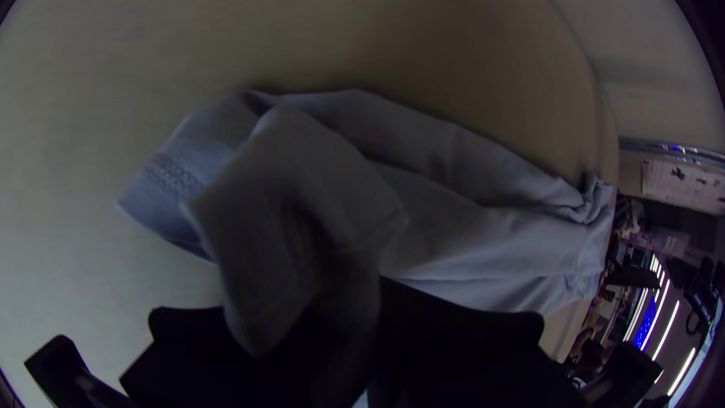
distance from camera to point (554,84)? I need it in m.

0.223 metres

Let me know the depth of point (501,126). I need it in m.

0.168 metres

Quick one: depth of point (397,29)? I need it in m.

0.119 metres

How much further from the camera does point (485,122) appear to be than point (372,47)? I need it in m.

0.040 metres

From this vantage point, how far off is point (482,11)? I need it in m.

0.152 metres

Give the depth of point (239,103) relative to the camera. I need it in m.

0.091 metres

